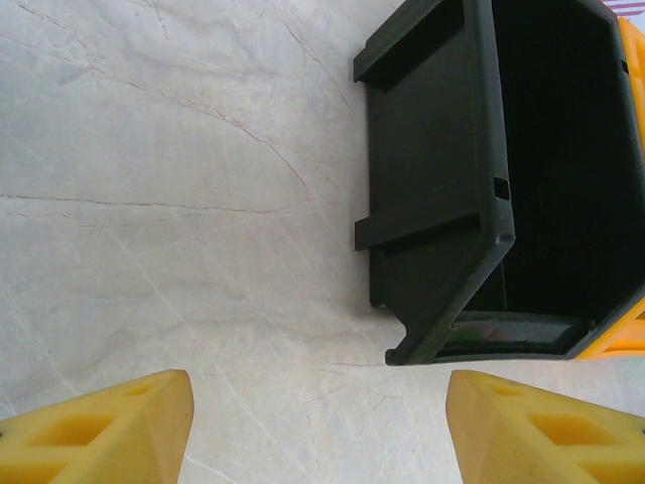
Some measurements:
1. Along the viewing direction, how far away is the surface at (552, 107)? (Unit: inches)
8.7 inches
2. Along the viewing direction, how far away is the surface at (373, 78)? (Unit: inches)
7.8 inches
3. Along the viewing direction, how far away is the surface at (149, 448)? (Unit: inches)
2.8 inches
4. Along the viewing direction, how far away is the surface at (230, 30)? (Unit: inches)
7.0 inches
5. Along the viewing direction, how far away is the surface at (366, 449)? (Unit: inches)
6.7 inches
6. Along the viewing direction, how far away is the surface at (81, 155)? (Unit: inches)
5.4 inches
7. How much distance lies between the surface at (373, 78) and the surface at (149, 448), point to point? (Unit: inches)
7.3 inches
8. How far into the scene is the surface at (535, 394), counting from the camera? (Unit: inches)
3.0 inches
